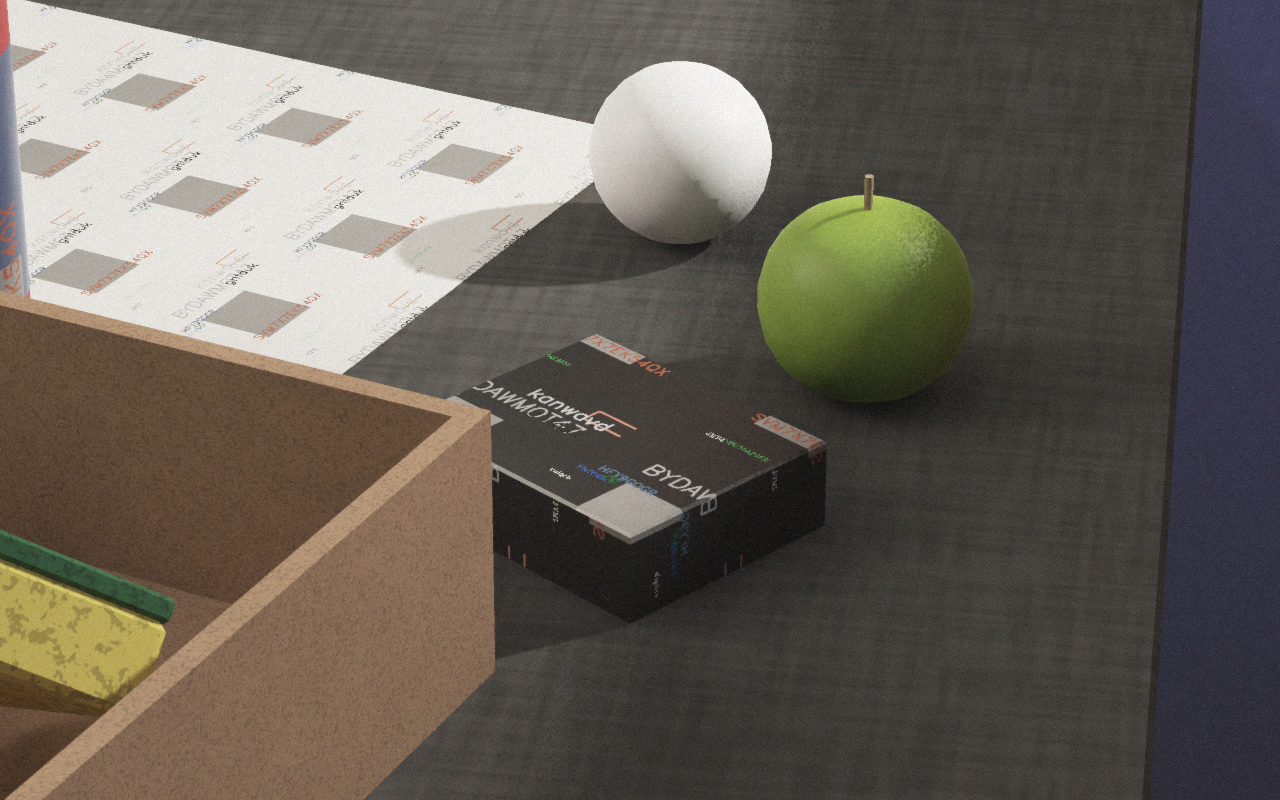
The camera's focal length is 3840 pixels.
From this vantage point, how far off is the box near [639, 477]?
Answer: It's 39.9 inches away.
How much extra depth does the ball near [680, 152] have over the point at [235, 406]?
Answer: Approximately 7.6 inches.
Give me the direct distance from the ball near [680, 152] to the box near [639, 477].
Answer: It's about 7.1 inches.
